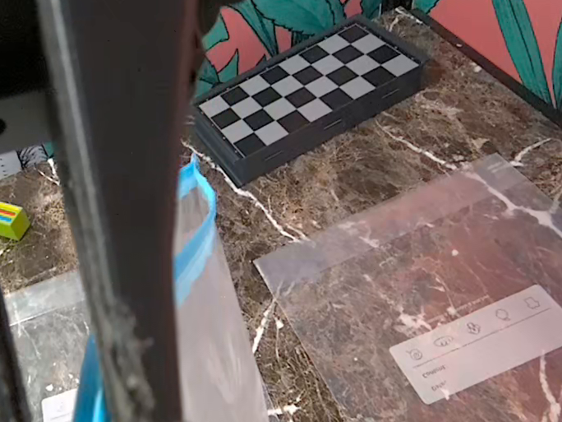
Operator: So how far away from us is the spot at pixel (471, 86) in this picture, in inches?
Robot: Roughly 28.4 in from the viewpoint.
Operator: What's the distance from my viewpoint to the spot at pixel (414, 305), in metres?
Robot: I'd say 0.542 m.
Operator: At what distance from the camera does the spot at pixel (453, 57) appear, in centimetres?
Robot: 75.9 cm.
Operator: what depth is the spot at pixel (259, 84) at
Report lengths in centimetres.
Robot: I'd say 69.7 cm.
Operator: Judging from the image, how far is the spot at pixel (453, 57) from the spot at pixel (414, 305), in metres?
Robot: The distance is about 0.338 m.
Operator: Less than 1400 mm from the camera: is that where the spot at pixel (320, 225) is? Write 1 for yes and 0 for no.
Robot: 1
